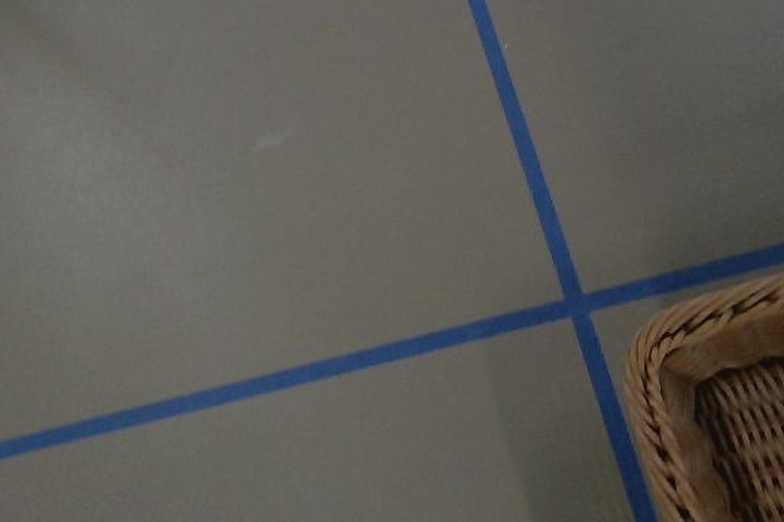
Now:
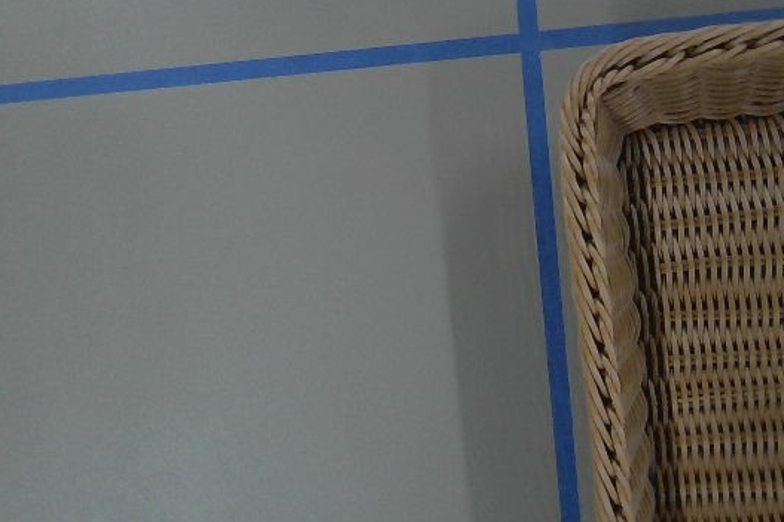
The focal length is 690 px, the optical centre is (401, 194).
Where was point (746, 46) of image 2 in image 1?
out of view
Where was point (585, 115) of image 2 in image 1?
[649, 386]
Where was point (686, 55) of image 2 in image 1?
[735, 312]
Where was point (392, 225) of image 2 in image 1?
[477, 514]
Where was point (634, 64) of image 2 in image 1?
[686, 328]
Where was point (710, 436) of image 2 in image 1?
out of view
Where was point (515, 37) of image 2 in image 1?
[562, 304]
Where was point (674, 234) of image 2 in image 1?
[775, 483]
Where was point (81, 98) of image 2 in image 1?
[159, 424]
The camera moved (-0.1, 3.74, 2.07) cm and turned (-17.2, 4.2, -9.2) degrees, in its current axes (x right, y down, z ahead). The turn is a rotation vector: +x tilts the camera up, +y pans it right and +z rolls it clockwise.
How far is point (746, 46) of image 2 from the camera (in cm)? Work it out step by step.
Same point in image 1: out of view, so can't triangulate
Estimated depth ≈ 28.5 cm
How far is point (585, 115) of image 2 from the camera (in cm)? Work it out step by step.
Same point in image 1: (649, 386)
Lens distortion: small
Without the rotation = (649, 386) rotated by (17.2, -4.2, 9.2) degrees = (568, 204)
Parallax in y = 204 - 115 = 89 px
Pixels from centre = 204 - 194 = 10 px
Depth = (focal length * move down - pixels from centre * move ahead) / parallax = (690 * 3.74 - 10 * 2.07) / 89 = (2580.6 - 20.7) / 89 = 2559.9 / 89 = 28.8 cm
